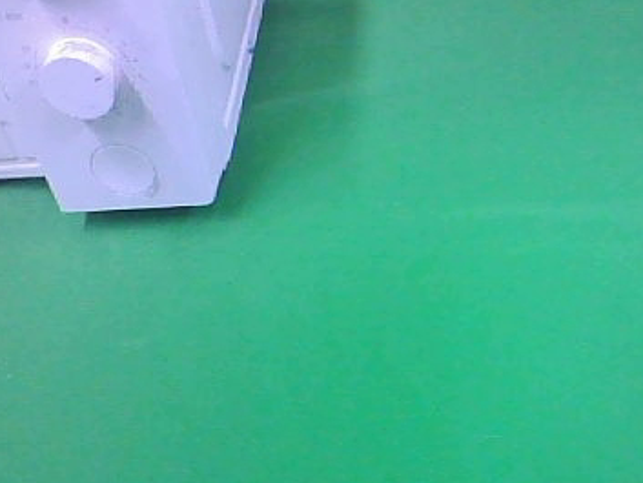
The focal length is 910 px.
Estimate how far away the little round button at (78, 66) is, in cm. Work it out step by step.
Physical size ≈ 3.7 cm
Edges: (78, 39), (78, 117)
Size in the image = 117 - 39 = 78 px
Distance = focal length * physical size / size in the image = 910 * 3.7 / 78 = 43.2 cm
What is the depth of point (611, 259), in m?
0.502
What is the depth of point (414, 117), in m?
0.598
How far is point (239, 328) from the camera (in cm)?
48.3
